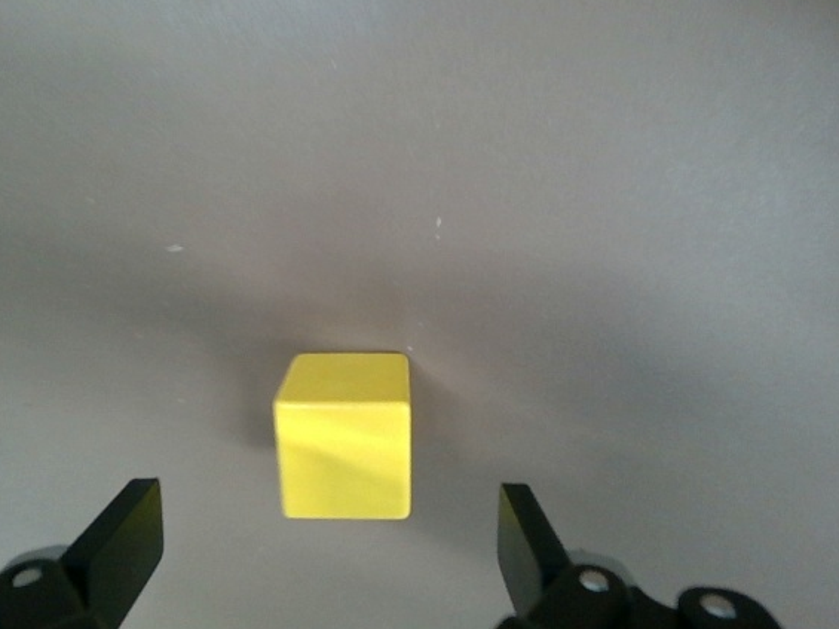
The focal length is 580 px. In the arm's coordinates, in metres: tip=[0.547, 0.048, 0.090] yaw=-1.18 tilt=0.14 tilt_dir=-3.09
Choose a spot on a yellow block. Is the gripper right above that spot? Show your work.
Yellow block: pixel (342, 403)
Going straight down, the gripper lands at: (348, 417)
Offset right in the image ≈ -0.003 m
Offset up in the image ≈ 0.006 m
Image right, in the arm's axes = (cos(yaw), sin(yaw)) = (cos(-1.18), sin(-1.18)) = (0.381, -0.925)
Image up, in the arm's axes = (-sin(yaw), cos(yaw)) = (0.925, 0.381)
Move = offset right × image right + offset up × image up = -0.003 × (0.381, -0.925) + 0.006 × (0.925, 0.381) = (0.004, 0.005) m
New position = tip + move = (0.547, 0.048) + (0.004, 0.005) = (0.551, 0.053) m
Length of the move = √(0.004² + 0.005²) = 0.006 m
Lined up (within 0.02 m)? 0.006 < 0.02, so yes
